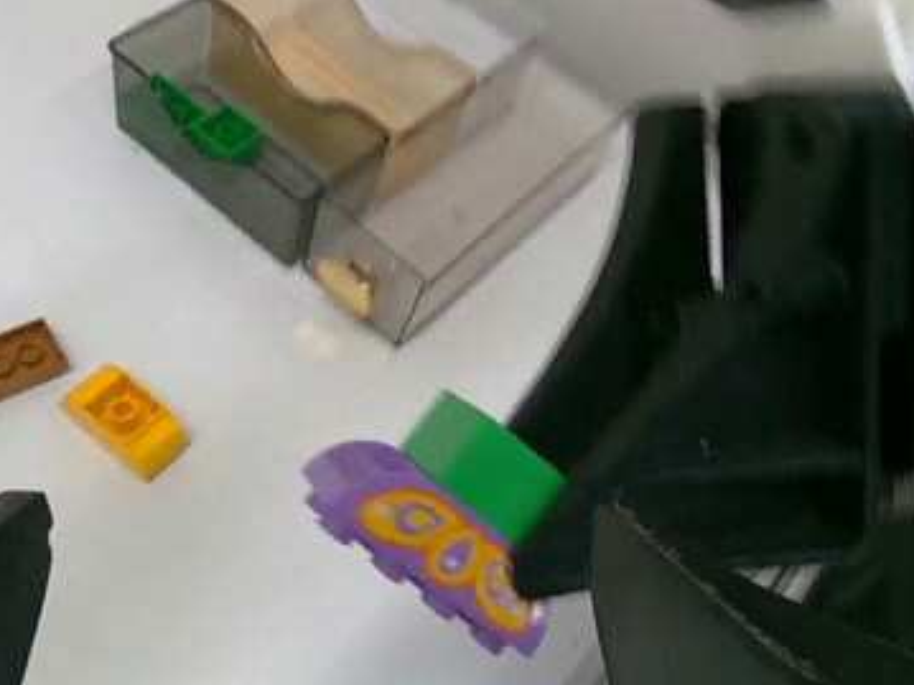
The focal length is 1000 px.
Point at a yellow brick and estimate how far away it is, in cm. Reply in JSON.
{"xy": [118, 413], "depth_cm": 51.6}
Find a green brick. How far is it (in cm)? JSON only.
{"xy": [459, 446], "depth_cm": 22.5}
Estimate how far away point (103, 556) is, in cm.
49.2
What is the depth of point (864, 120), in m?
0.195
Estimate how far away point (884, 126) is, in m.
0.195
